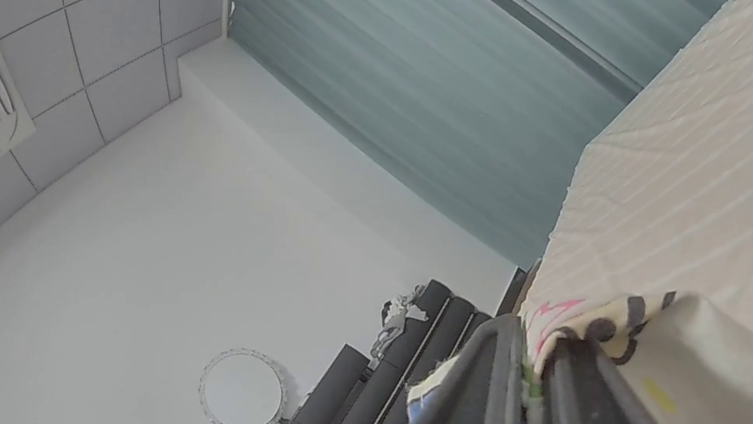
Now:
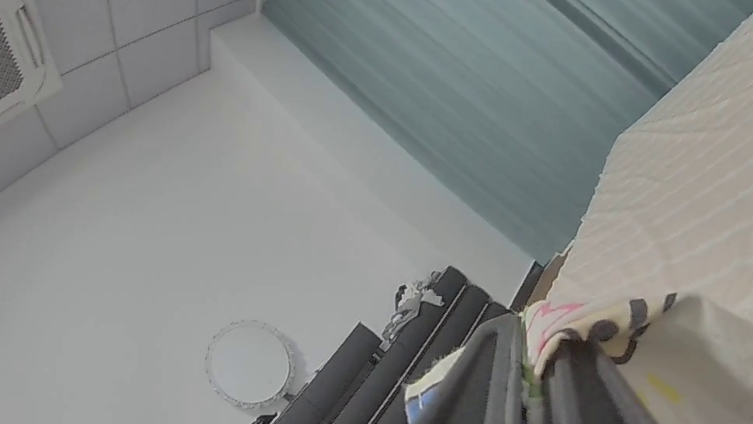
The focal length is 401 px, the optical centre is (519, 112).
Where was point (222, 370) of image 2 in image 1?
[217, 399]
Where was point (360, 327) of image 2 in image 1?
[346, 348]
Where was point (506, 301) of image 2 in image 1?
[491, 311]
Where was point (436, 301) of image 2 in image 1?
[421, 317]
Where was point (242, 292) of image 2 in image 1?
[229, 320]
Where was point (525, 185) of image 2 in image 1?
[501, 195]
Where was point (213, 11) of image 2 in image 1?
[180, 39]
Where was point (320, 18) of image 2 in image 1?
[286, 39]
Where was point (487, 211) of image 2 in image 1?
[467, 222]
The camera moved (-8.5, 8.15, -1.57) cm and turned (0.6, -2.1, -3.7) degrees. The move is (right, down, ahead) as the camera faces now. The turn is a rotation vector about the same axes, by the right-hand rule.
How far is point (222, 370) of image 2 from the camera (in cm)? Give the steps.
Match in image 1: (217, 399)
Lens distortion: too large to triangulate
Estimated depth ≈ 165.5 cm
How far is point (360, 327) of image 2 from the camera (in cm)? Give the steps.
Match in image 1: (346, 348)
Lens distortion: too large to triangulate
Estimated depth ≈ 190.3 cm
